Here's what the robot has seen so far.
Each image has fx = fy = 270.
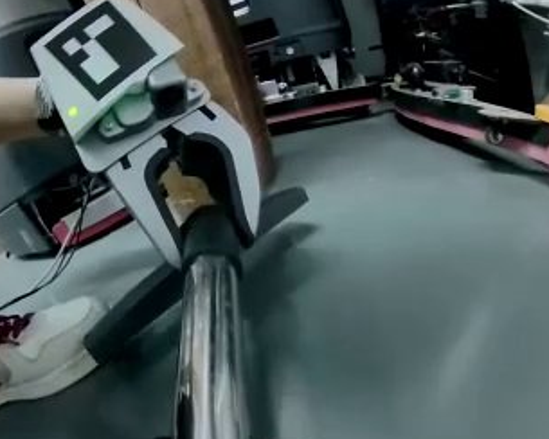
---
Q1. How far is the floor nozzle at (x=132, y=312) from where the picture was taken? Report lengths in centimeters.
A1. 18.0 centimetres

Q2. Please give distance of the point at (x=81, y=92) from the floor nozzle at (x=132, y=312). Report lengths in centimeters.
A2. 15.7 centimetres

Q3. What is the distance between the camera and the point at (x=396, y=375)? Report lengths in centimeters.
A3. 15.8 centimetres

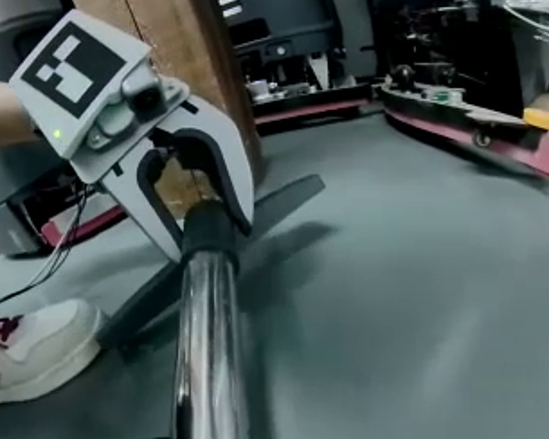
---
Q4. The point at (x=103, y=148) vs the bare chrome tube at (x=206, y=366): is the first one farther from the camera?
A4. yes

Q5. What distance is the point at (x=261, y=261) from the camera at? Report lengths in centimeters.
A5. 30.2 centimetres

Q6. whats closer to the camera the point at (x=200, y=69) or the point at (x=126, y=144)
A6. the point at (x=126, y=144)

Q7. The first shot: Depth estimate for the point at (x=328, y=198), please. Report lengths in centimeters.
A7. 41.6 centimetres

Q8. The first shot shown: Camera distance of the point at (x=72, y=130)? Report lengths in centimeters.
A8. 14.5 centimetres

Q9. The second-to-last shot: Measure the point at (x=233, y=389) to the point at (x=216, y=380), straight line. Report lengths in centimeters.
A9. 0.8 centimetres

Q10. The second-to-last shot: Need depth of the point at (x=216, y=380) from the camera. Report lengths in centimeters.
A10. 9.4 centimetres

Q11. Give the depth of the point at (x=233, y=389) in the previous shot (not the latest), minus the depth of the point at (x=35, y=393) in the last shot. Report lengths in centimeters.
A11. -6.4 centimetres

